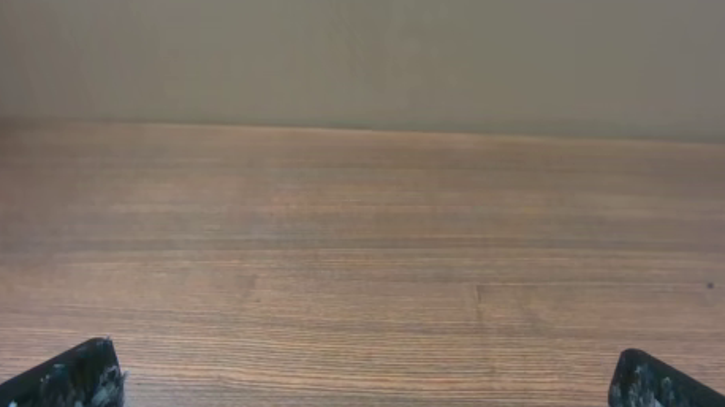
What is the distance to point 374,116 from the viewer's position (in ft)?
2.072

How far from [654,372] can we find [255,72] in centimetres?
58.4

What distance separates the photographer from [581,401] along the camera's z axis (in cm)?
29.5

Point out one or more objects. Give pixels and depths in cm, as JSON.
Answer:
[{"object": "plain wall", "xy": [372, 11], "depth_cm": 56.7}]

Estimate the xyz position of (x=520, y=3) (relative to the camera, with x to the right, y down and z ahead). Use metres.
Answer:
(0.174, -0.221, 0.556)

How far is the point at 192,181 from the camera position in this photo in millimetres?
509

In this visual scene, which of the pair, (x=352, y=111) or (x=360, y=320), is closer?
(x=360, y=320)

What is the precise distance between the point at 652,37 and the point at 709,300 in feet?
1.098

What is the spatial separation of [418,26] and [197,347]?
1.367 ft

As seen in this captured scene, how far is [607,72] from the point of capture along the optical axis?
591 millimetres

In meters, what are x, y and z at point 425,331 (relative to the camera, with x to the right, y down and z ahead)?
(0.041, 0.084, 0.341)

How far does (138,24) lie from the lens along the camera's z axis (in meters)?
0.585

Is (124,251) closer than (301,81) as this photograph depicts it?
Yes

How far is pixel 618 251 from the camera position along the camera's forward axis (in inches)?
16.55

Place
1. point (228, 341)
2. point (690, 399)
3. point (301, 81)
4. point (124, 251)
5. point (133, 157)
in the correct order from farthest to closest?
point (301, 81) → point (133, 157) → point (124, 251) → point (228, 341) → point (690, 399)

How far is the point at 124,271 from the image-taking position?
390mm

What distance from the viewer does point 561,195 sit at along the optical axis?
49.6 cm

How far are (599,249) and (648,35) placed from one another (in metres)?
0.300
